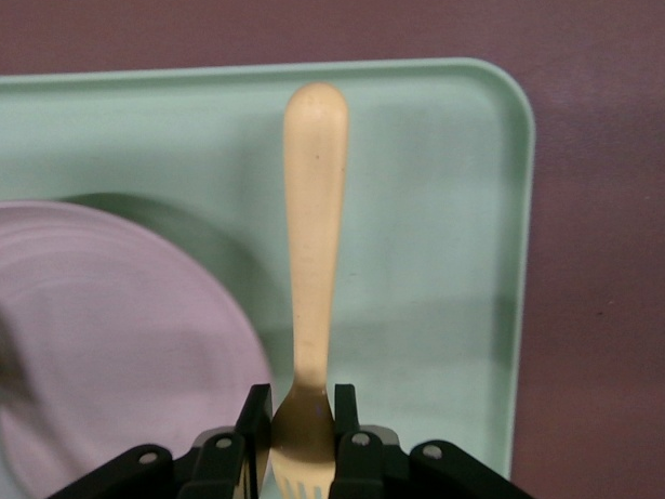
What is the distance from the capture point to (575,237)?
209 mm

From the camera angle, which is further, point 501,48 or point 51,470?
point 51,470

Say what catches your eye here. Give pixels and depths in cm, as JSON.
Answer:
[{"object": "pale-yellow fork", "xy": [311, 262], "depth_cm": 12.5}, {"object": "plate", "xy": [111, 350], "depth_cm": 20.8}, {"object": "tines", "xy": [302, 421], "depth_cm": 14.6}, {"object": "tray", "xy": [435, 209], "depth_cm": 20.0}]

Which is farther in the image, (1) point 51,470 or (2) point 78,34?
(1) point 51,470

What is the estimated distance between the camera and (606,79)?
19.2 centimetres

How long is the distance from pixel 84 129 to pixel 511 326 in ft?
0.74

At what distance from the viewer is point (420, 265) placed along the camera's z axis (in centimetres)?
20.6

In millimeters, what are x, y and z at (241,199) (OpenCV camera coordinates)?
(-43, -23, 197)

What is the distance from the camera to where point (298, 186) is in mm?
111

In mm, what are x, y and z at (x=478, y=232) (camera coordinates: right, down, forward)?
(71, -8, 203)

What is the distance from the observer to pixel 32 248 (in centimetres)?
19.3

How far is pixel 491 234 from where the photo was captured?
0.20 m

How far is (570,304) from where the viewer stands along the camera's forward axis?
0.22 m

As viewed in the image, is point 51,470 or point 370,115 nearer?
point 370,115

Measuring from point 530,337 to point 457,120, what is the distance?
11.8 cm

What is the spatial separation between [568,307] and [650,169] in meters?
0.08

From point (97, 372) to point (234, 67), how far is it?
164 mm

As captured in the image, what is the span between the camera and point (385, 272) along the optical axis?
0.677 feet
